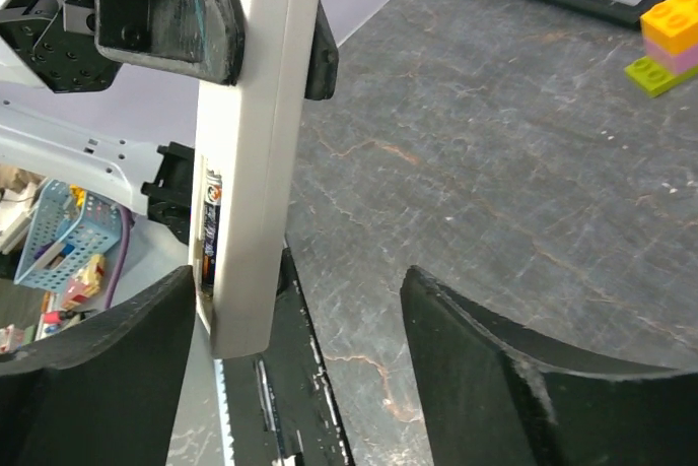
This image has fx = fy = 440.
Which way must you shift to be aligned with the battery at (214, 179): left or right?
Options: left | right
left
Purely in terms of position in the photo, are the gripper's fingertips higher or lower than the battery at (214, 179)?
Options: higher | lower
lower
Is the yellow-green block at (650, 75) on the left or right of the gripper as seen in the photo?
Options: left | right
right
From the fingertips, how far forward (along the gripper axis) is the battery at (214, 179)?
0.011 m.
